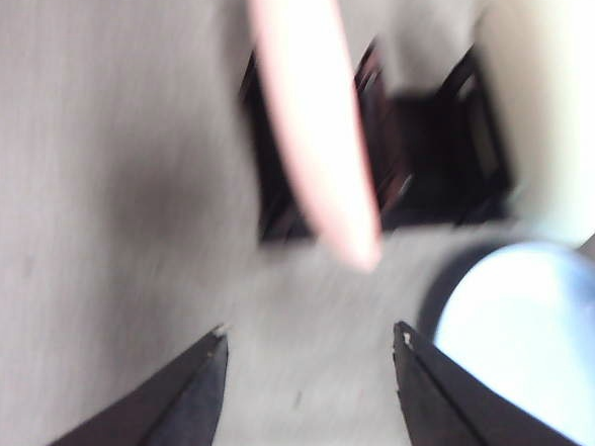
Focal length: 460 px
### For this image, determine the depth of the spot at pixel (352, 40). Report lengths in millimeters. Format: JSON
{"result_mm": 404}

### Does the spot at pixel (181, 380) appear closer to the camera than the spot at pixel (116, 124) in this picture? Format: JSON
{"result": true}

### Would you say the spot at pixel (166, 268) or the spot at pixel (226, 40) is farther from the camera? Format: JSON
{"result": "spot at pixel (226, 40)"}

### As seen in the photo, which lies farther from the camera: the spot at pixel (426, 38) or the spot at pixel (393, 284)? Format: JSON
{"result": "spot at pixel (426, 38)"}

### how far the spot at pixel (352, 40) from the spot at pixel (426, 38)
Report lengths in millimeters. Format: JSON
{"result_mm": 78}

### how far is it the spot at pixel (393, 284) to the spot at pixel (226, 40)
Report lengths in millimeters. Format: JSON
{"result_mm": 229}

